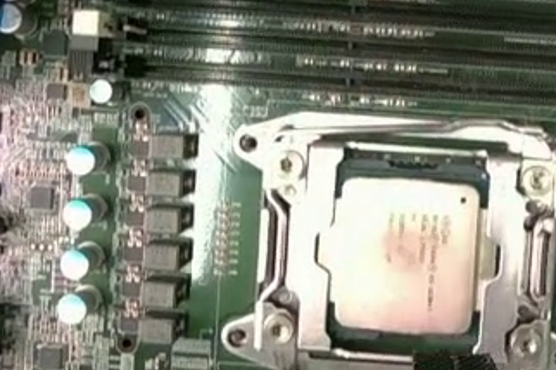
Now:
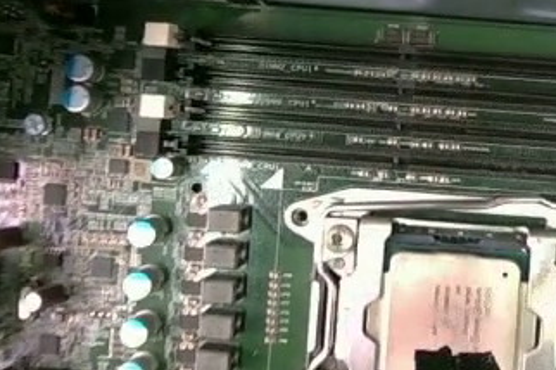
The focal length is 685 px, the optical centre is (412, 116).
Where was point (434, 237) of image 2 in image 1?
[389, 163]
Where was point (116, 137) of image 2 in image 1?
[54, 61]
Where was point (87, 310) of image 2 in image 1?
[27, 242]
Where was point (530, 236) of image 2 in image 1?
[490, 160]
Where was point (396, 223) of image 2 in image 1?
[348, 148]
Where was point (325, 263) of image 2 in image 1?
[275, 191]
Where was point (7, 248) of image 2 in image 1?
out of view
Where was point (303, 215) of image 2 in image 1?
[251, 141]
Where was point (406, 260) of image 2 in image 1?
[359, 186]
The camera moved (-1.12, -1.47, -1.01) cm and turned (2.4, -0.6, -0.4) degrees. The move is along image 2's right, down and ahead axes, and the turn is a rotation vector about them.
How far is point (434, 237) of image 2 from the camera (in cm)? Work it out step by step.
Match in image 1: (389, 163)
Lens distortion: small
Corrected for the turn = (389, 163) rotated by (-2.4, 0.6, 0.4) degrees = (396, 192)
Shift in y = 192 - 237 = -45 px
Pixels from centre = 192 - 116 = 76 px
Depth = (focal length * move down - pixels from centre * move ahead) / shift = (685 * (-1.47) - 76 * (-1.01)) / (-45) = (-1006.95 - (-76.76)) / (-45) = -930.19 / (-45) = 20.7 cm
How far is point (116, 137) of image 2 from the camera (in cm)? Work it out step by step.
Match in image 1: (54, 61)
Lens distortion: small
Corrected for the turn = (54, 61) rotated by (-2.4, 0.6, 0.4) degrees = (64, 88)
Shift in x = 64 - 116 = -52 px
Pixels from centre = 64 - 412 = -348 px
Depth = (focal length * move right - pixels from centre * move ahead) / shift = (685 * (-1.12) - (-348) * (-1.01)) / (-52) = (-767.2 - 351.48) / (-52) = -1118.68 / (-52) = 21.5 cm
